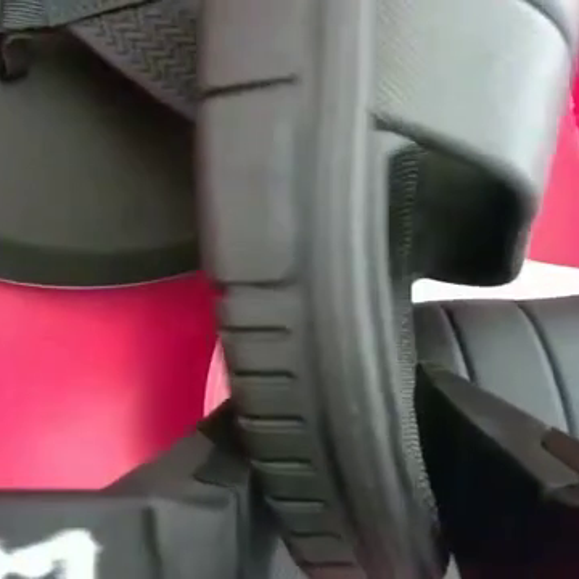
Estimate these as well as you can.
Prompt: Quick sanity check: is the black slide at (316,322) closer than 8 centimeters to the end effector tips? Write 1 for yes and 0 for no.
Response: 1

